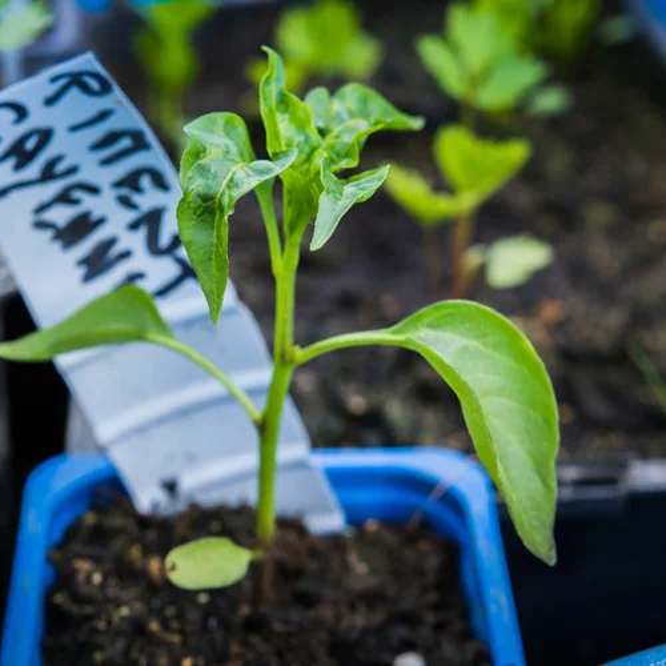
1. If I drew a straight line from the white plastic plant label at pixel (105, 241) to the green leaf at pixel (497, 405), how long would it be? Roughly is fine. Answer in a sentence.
Going straight from the white plastic plant label at pixel (105, 241) to the green leaf at pixel (497, 405) covers 75 mm.
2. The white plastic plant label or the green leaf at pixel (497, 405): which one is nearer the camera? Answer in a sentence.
Of the two, the white plastic plant label and the green leaf at pixel (497, 405), the one nearest the camera is the green leaf.
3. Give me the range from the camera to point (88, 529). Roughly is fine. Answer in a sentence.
In this image, the depth of point (88, 529) is roughly 283 mm.
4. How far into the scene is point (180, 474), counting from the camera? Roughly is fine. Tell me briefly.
The camera sees point (180, 474) at a depth of 284 mm.
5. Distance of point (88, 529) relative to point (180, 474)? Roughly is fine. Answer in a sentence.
Point (88, 529) lies at a distance from point (180, 474) of about 19 mm.
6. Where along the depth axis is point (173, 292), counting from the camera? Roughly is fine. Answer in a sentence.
From the viewpoint of this photo, point (173, 292) is 272 mm away.
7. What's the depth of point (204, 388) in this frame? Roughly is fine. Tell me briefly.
Measured from the camera, point (204, 388) is 278 mm away.
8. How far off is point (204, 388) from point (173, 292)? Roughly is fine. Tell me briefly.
The distance of point (173, 292) from point (204, 388) is about 19 mm.
